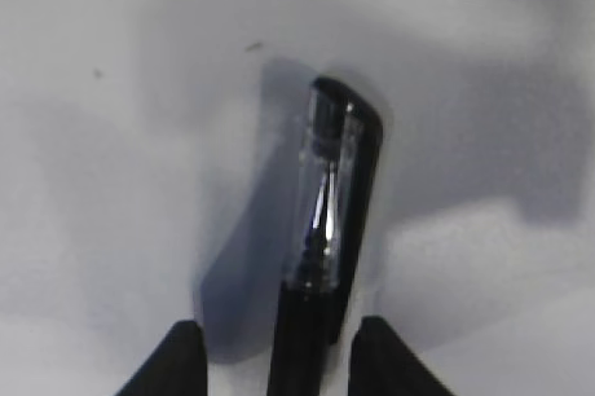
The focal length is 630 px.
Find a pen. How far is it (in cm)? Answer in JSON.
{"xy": [343, 131], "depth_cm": 10.1}
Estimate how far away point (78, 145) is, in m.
0.111
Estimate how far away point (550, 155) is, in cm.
11.0
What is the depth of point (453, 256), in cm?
11.9
